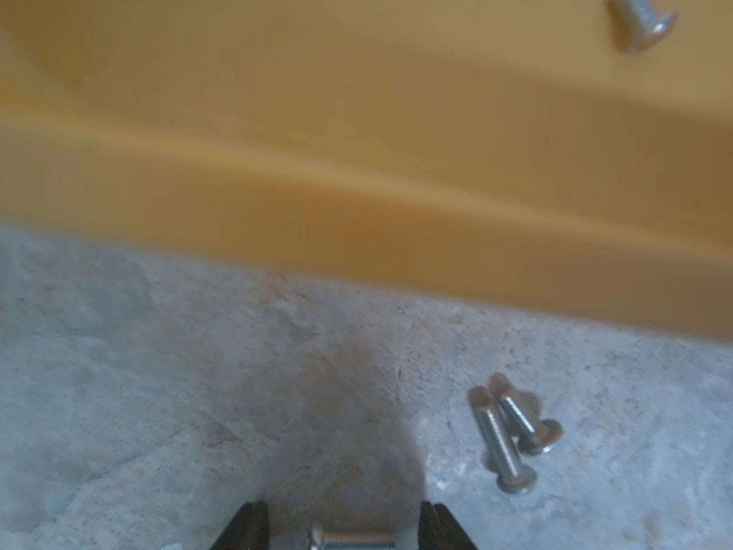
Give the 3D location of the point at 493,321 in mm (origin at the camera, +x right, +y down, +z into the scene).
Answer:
(30, 11, 90)

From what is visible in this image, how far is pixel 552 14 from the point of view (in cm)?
8.3

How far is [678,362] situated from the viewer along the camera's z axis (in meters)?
0.098

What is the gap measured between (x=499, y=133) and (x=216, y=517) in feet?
0.346

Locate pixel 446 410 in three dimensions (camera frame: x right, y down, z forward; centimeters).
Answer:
(1.9, 3.1, 9.0)

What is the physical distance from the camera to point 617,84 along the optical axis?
86 millimetres

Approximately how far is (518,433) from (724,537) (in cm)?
7.2

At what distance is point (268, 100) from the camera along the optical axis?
77 millimetres

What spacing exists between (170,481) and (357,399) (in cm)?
4.8

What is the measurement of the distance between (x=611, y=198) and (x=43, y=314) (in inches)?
5.08

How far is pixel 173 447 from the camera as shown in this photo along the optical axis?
82mm

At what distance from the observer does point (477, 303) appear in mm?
89

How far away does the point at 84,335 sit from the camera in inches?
3.09

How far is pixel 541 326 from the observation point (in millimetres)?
92

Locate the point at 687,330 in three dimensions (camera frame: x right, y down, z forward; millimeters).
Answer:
(81, 14, 98)

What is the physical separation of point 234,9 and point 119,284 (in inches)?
2.27

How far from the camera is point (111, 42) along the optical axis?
72mm

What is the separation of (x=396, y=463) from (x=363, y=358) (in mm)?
26
